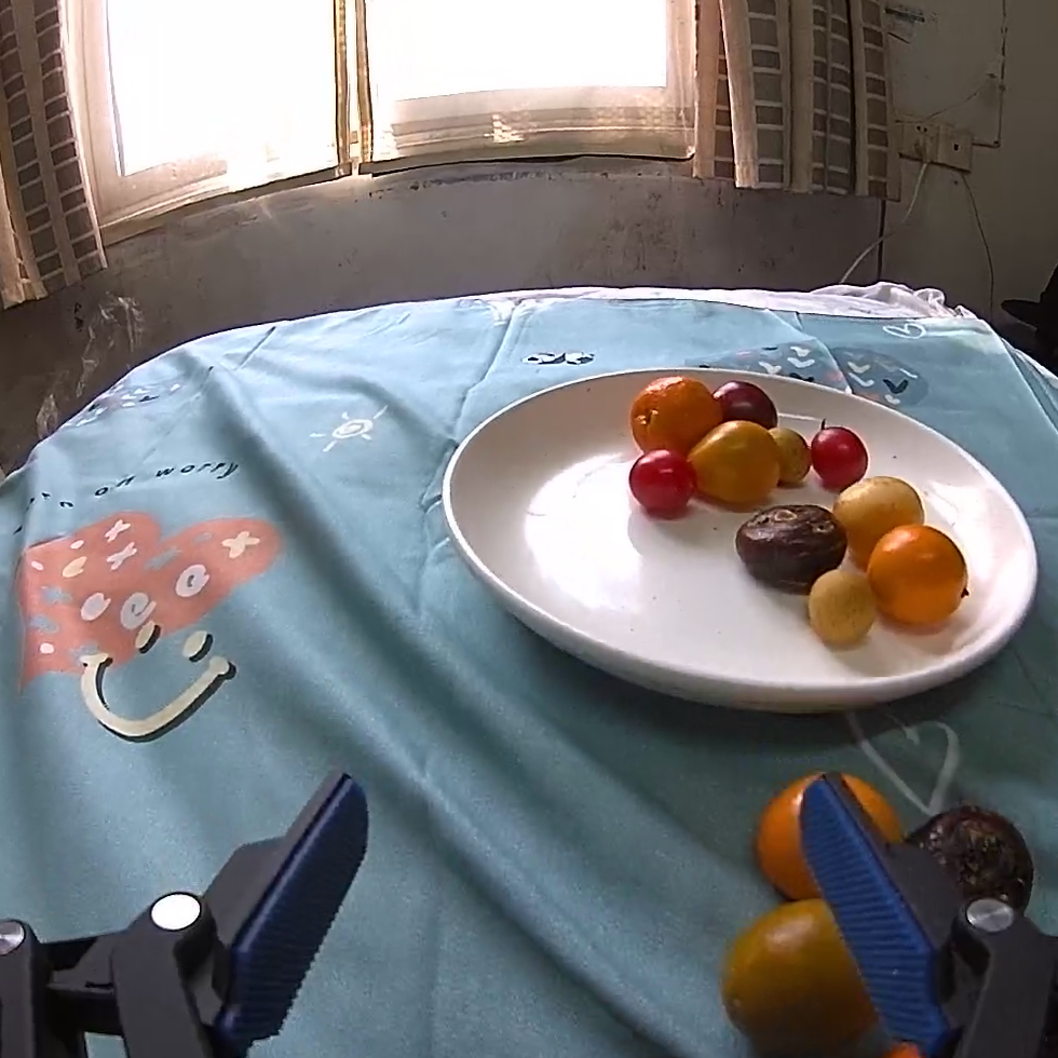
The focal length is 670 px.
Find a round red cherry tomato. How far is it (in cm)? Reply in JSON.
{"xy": [662, 479], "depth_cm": 28.4}
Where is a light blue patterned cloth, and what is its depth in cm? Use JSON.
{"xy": [512, 995], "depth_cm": 14.3}
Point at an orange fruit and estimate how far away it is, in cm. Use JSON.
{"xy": [913, 567], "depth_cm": 21.8}
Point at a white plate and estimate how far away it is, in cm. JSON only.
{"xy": [662, 606], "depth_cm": 24.8}
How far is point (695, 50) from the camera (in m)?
0.704
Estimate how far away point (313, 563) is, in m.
0.264
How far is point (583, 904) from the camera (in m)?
0.161
